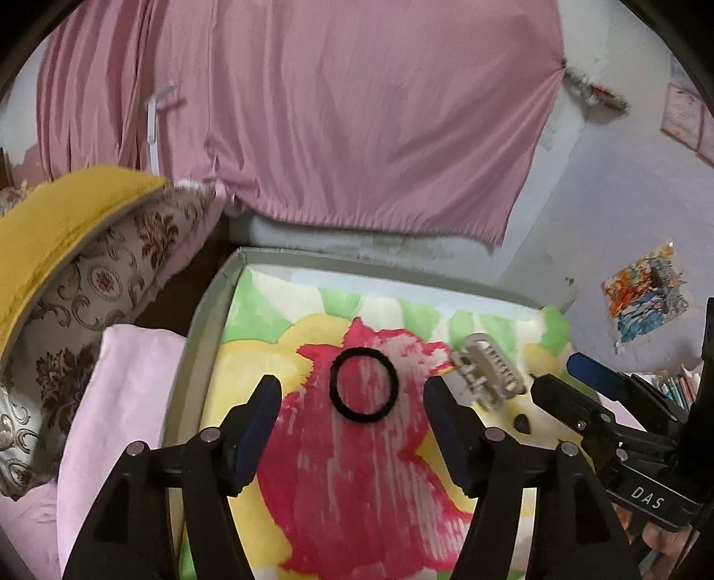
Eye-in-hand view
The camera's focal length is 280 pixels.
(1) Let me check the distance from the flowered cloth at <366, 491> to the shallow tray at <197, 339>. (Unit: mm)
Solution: 136 mm
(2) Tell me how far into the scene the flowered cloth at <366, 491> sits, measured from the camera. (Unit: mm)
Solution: 134 mm
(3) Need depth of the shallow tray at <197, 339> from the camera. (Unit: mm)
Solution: 149 mm
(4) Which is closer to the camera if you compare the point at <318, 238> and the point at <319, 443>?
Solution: the point at <319, 443>
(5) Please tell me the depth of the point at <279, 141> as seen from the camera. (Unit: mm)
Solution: 846 mm
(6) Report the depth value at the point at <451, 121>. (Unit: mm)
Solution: 774 mm
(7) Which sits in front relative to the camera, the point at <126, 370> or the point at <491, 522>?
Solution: the point at <491, 522>
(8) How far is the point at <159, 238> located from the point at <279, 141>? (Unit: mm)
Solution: 603 mm
